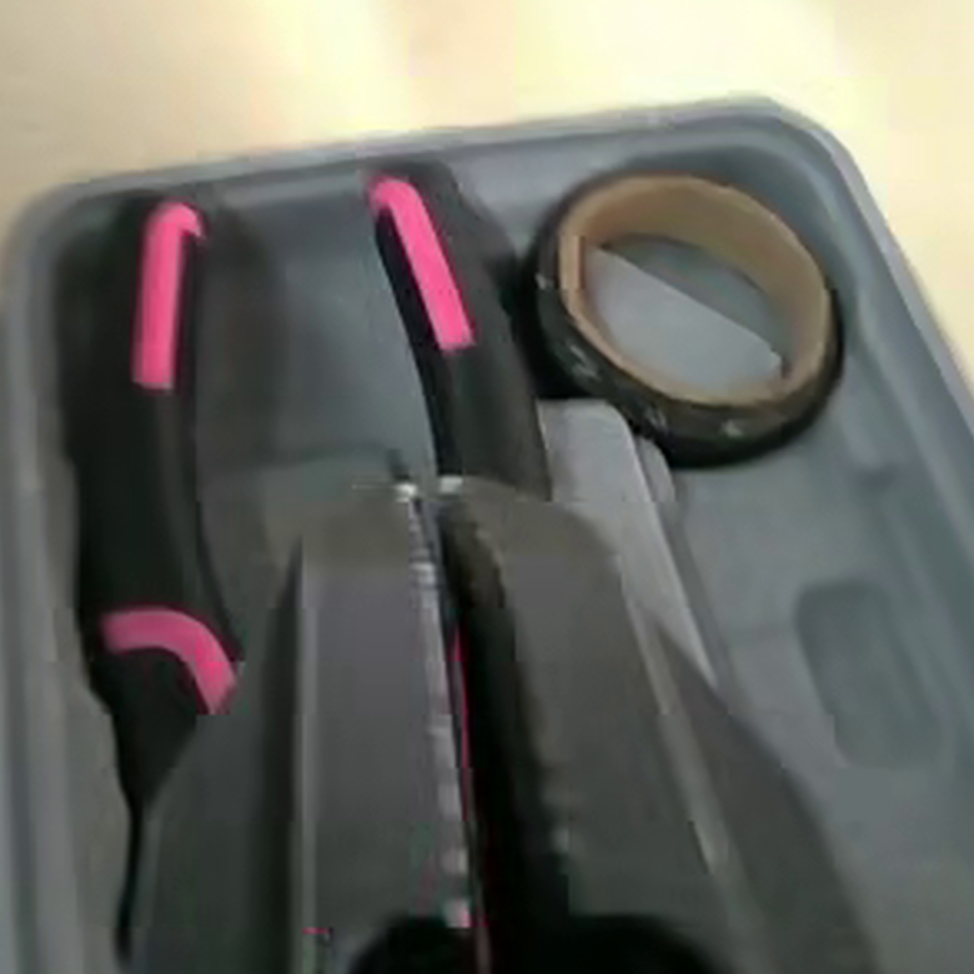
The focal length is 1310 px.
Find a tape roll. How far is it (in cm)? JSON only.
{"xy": [706, 430], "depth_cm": 16.0}
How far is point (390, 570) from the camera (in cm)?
7.5
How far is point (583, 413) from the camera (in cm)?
16.1
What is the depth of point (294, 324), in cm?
17.1
